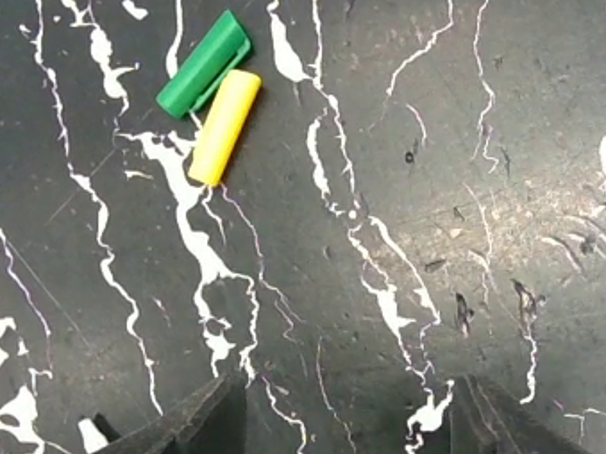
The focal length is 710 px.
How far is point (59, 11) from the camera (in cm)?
27.1
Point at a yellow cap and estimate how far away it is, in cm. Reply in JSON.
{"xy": [235, 97], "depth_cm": 24.6}
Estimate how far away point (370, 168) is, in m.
0.25
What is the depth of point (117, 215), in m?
0.27
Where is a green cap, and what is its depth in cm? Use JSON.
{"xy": [224, 47], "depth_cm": 24.8}
